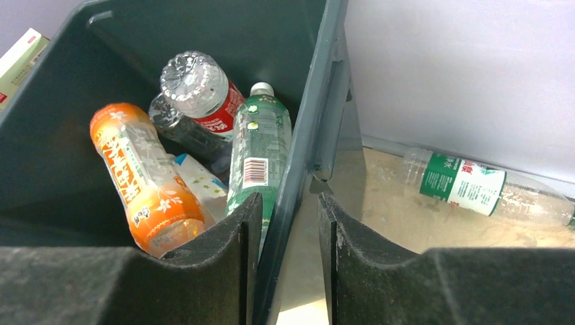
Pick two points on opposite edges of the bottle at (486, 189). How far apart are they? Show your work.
True size ≈ 6.2 cm
Opposite edges: (480, 213), (493, 168)
Size in pixels = √((493 − 480)² + (213 − 168)²) = 47 px
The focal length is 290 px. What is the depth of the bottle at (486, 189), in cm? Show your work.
Distance from the camera = focal length × true size / size in pixels = 290 × 6.2 / 47 = 38.3 cm
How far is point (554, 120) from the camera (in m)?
0.301
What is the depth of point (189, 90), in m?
0.281
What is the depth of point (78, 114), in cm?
32.1
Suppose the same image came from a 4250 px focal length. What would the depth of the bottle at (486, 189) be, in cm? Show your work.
Distance from the camera = focal length × true size / size in pixels = 4250 × 6.2 / 47 = 560.6 cm
